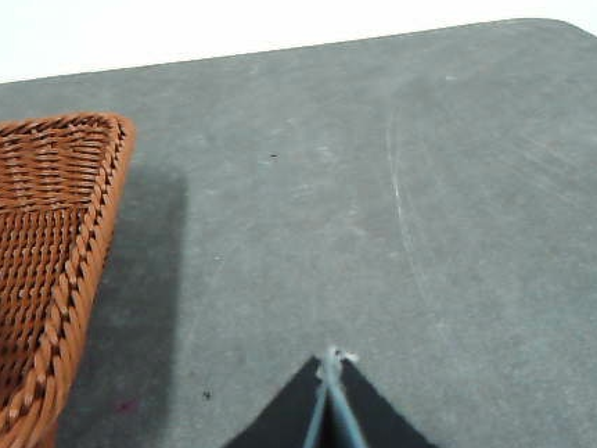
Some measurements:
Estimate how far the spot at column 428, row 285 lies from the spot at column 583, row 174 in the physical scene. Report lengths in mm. The distance is about 167 millimeters.
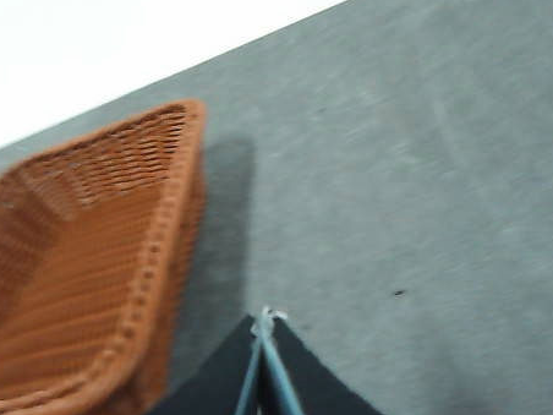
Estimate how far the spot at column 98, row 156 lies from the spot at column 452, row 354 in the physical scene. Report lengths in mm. The distance is about 307 millimeters.
